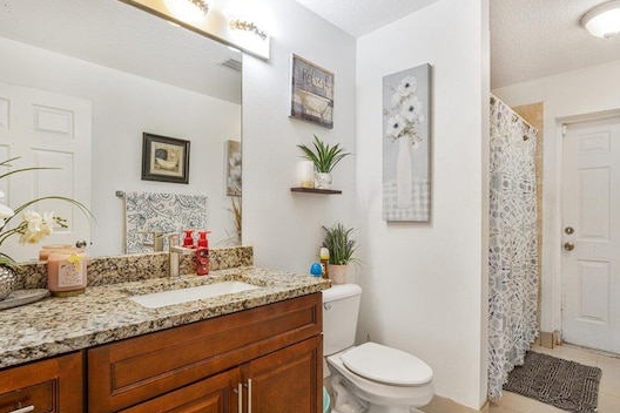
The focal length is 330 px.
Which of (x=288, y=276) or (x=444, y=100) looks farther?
(x=444, y=100)

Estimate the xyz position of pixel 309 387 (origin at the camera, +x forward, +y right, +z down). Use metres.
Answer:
(1.23, 0.00, 0.68)

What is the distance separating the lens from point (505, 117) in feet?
6.87

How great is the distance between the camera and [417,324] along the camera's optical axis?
76.9 inches

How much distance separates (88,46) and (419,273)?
6.20ft

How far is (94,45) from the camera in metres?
1.32

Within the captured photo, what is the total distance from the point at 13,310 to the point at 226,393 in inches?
24.0

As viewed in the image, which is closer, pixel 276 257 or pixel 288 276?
pixel 288 276

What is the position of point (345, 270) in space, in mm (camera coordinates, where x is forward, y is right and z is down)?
(1999, 223, 389)

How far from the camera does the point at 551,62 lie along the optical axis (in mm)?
2559

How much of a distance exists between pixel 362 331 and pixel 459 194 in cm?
114

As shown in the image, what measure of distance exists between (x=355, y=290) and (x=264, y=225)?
0.63 m

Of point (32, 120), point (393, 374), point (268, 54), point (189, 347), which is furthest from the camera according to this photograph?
point (268, 54)

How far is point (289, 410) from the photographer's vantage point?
1.15 m

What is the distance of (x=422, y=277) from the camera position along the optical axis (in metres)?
1.94

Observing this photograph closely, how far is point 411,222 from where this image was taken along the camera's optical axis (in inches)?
78.8

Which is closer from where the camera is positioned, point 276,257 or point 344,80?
point 276,257

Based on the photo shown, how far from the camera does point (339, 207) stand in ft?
7.21

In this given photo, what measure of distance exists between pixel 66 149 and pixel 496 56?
2799 mm

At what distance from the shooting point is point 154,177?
1448 mm

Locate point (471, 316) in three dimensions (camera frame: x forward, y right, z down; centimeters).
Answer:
(171, 87, 59)

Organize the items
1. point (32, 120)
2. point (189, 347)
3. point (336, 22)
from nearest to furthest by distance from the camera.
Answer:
1. point (189, 347)
2. point (32, 120)
3. point (336, 22)

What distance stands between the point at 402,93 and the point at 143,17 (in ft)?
4.52
